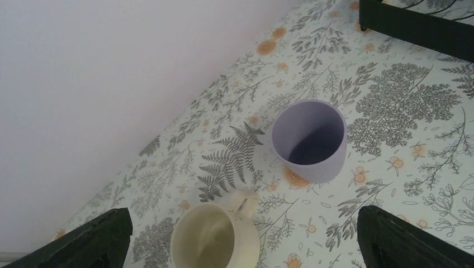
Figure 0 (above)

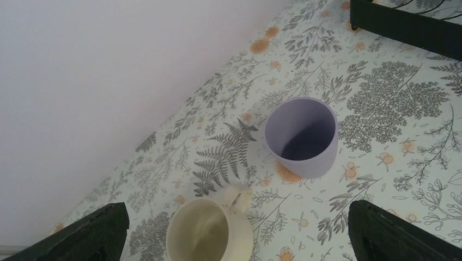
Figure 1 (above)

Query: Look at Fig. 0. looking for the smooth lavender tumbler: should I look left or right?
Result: Right.
